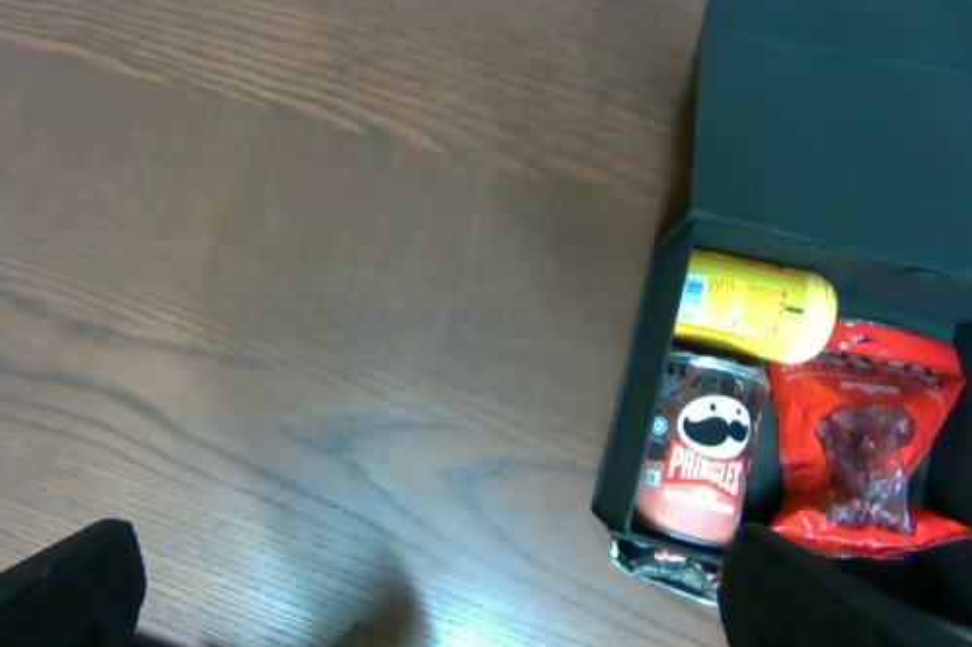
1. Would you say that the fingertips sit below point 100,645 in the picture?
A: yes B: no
B: no
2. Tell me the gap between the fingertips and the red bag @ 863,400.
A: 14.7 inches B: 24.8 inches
A: 14.7 inches
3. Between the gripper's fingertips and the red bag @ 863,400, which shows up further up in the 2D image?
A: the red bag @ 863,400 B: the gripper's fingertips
A: the red bag @ 863,400
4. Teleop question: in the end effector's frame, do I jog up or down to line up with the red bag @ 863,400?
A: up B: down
B: down
